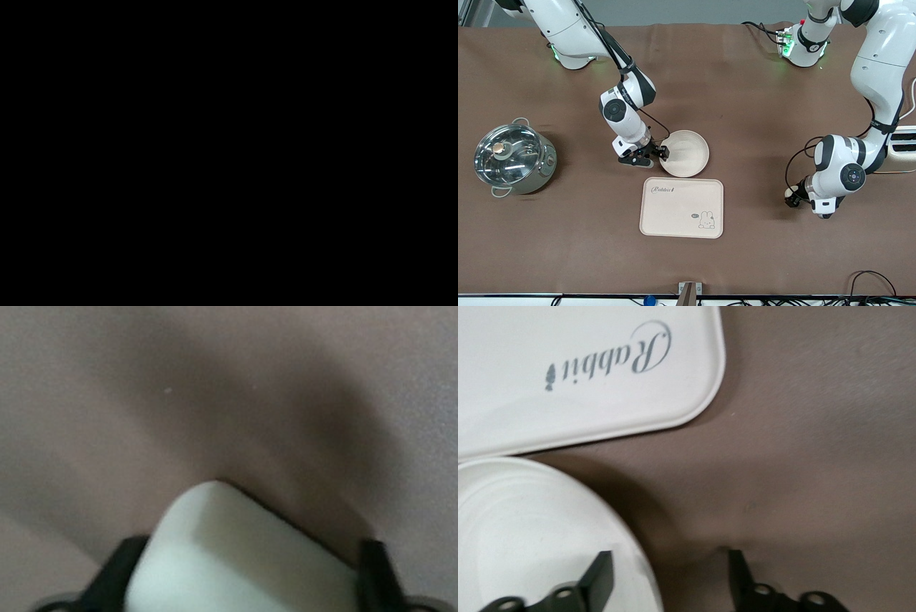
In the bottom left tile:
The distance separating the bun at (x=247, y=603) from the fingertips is 55 mm.
